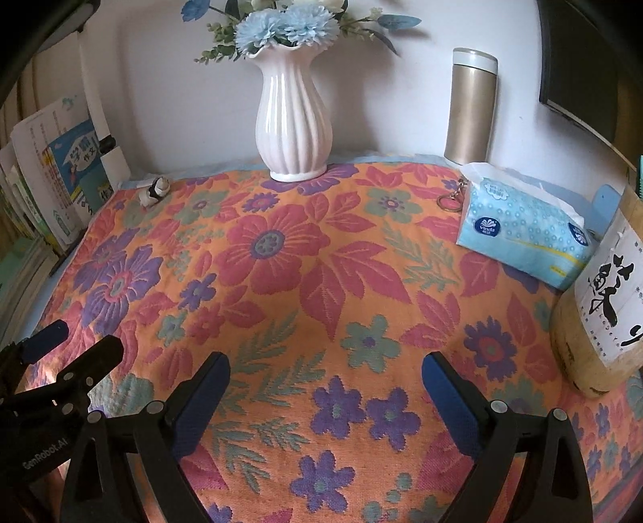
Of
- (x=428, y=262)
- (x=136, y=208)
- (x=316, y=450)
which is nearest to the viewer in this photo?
(x=316, y=450)

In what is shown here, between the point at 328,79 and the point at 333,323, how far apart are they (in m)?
0.34

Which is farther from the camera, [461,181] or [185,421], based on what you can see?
[461,181]

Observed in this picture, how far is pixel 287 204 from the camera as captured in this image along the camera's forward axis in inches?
9.60

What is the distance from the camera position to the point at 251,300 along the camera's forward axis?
16.7 cm

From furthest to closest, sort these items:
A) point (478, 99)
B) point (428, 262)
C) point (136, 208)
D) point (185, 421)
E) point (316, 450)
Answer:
1. point (136, 208)
2. point (478, 99)
3. point (428, 262)
4. point (316, 450)
5. point (185, 421)

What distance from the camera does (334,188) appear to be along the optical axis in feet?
0.85

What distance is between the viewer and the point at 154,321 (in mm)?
158

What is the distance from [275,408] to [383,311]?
88mm

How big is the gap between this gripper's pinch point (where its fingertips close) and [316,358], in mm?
10

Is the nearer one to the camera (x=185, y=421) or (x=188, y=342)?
(x=185, y=421)

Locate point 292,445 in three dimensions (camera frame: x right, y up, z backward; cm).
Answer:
(-1.6, -7.9, -10.4)

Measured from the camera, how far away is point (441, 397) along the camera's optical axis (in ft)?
0.29

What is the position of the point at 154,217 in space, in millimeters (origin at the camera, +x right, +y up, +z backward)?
(-225, 90, -265)

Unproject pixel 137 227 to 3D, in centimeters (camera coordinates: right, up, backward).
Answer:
(-24.7, 7.6, -25.4)

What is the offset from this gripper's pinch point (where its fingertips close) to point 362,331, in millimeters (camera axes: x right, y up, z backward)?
(22, 9, -17)

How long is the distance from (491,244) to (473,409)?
0.15 m

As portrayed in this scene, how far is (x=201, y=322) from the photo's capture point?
0.16 meters

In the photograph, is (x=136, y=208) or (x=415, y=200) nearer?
(x=415, y=200)

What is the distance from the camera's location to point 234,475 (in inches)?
3.63

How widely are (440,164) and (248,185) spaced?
269mm

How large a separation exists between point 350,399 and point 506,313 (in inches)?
4.97

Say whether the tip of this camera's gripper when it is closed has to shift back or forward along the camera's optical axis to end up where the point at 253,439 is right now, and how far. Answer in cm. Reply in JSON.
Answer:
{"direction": "back", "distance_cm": 2.3}

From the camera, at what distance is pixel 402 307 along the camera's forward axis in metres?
0.15

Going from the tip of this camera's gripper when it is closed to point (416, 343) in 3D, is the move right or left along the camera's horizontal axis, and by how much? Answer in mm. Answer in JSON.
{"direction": "right", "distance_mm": 54}

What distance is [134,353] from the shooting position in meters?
0.14

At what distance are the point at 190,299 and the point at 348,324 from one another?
120mm
